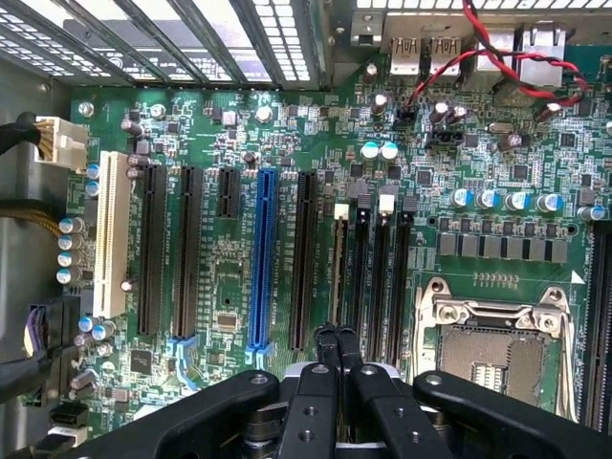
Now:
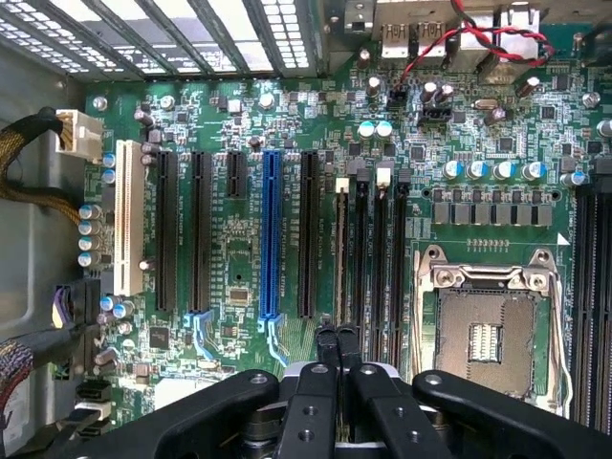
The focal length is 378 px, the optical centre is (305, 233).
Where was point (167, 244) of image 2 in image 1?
[152, 263]
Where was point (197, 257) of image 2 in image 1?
[183, 278]
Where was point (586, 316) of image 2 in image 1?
[599, 362]
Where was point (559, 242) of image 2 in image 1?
[574, 280]
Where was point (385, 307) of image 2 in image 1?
[383, 341]
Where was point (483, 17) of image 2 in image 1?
[503, 36]
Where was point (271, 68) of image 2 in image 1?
[269, 79]
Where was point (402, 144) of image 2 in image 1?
[408, 167]
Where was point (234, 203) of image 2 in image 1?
[226, 222]
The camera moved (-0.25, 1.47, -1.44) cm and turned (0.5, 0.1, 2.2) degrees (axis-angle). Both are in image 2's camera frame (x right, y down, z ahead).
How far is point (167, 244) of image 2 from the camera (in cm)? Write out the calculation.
Same point in image 1: (152, 263)
Lens distortion: small
With the camera's turn undone = (152, 263) rotated by (-0.5, -0.1, -2.2) degrees = (152, 272)
Shift in y = 272 - 244 = 28 px
Pixels from centre = 272 - 233 = 39 px
Depth = (focal length · move down - pixels from centre · move ahead) / shift = (378 · 1.47 - 39 · (-1.44)) / 28 = (555.66 - (-56.16)) / 28 = 611.82 / 28 = 21.9 cm
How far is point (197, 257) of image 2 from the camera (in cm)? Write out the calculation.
Same point in image 1: (183, 278)
Lens distortion: small
With the camera's turn undone = (183, 278) rotated by (-0.5, -0.1, -2.2) degrees = (184, 286)
Shift in y = 286 - 257 = 29 px
Pixels from centre = 286 - 233 = 53 px
Depth = (focal length · move down - pixels from centre · move ahead) / shift = (378 · 1.47 - 53 · (-1.44)) / 29 = (555.66 - (-76.32)) / 29 = 631.98 / 29 = 21.8 cm
